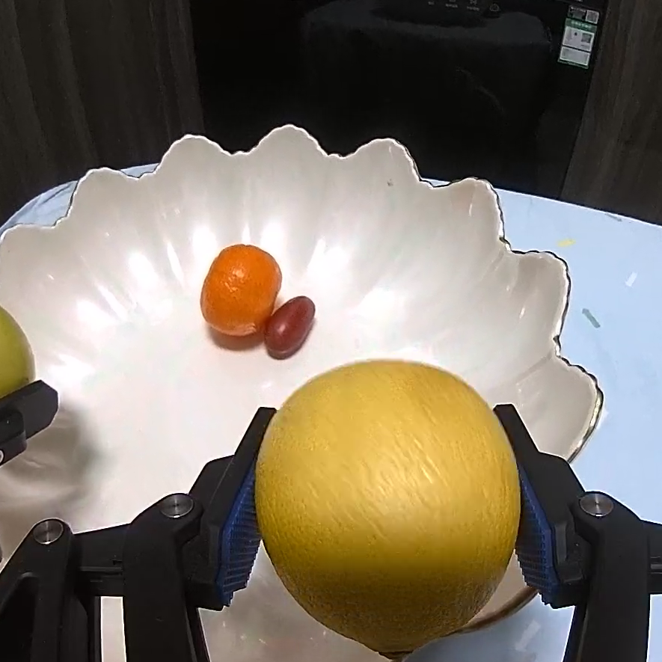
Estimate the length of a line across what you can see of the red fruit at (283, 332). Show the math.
Real size ~ 3.3 cm
Endpoints: (266, 350), (313, 303)
Size in pixels = sqrt((313 - 266)**2 + (350 - 303)**2) = 66 px
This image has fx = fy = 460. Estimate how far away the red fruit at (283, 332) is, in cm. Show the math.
Distance from the camera = focal length * real size / size in pixels = 460 * 3.3 / 66 = 23.0 cm
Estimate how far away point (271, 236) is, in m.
0.268
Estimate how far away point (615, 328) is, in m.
0.250
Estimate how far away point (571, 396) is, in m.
0.145
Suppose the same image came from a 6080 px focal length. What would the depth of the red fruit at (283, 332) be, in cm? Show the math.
Distance from the camera = focal length * real size / size in pixels = 6080 * 3.3 / 66 = 304.0 cm
